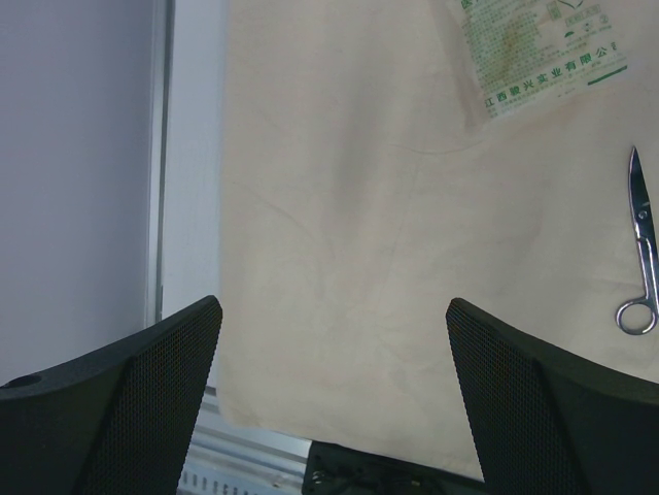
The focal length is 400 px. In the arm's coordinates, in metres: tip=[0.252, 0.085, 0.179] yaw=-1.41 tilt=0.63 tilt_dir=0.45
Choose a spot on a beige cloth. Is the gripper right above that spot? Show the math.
Beige cloth: at (367, 216)
Where the gripper would land: (379, 222)
Error right in the picture ~ -0.011 m
Error up in the picture ~ 0.004 m
Picture right, in the arm's axes = (cos(yaw), sin(yaw)) = (cos(-1.41), sin(-1.41)) = (0.160, -0.987)
Picture up, in the arm's axes = (-sin(yaw), cos(yaw)) = (0.987, 0.160)
Move = error right * picture right + error up * picture up = -0.011 * (0.160, -0.987) + 0.004 * (0.987, 0.160) = (0.002, 0.011) m
Target = tip + move = (0.252, 0.085) + (0.002, 0.011) = (0.254, 0.096) m
Distance to move = sqrt(0.002**2 + 0.011**2) = 0.011 m
Lined up (within 0.02 m)? 0.011 < 0.02, so yes
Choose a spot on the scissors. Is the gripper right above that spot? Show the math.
Scissors: at (639, 200)
Where the gripper would land: (379, 222)
Error right in the picture ~ 0.173 m
Error up in the picture ~ 0.023 m
Picture right, in the arm's axes = (cos(yaw), sin(yaw)) = (cos(-1.41), sin(-1.41)) = (0.160, -0.987)
Picture up, in the arm's axes = (-sin(yaw), cos(yaw)) = (0.987, 0.160)
Move = error right * picture right + error up * picture up = 0.173 * (0.160, -0.987) + 0.023 * (0.987, 0.160) = (0.050, -0.167) m
Target = tip + move = (0.252, 0.085) + (0.050, -0.167) = (0.302, -0.082) m
Distance to move = sqrt(0.050**2 + (-0.167)**2) = 0.174 m
Lined up (within 0.02 m)? 0.174 >= 0.02, so no
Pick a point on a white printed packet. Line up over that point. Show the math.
White printed packet: at (520, 54)
Where the gripper would land: (379, 222)
Error right in the picture ~ 0.081 m
Error up in the picture ~ 0.110 m
Picture right, in the arm's axes = (cos(yaw), sin(yaw)) = (cos(-1.41), sin(-1.41)) = (0.160, -0.987)
Picture up, in the arm's axes = (-sin(yaw), cos(yaw)) = (0.987, 0.160)
Move = error right * picture right + error up * picture up = 0.081 * (0.160, -0.987) + 0.110 * (0.987, 0.160) = (0.122, -0.062) m
Target = tip + move = (0.252, 0.085) + (0.122, -0.062) = (0.374, 0.023) m
Distance to move = sqrt(0.122**2 + (-0.062)**2) = 0.137 m
Already lined up (within 0.02 m)? 0.137 >= 0.02, so no
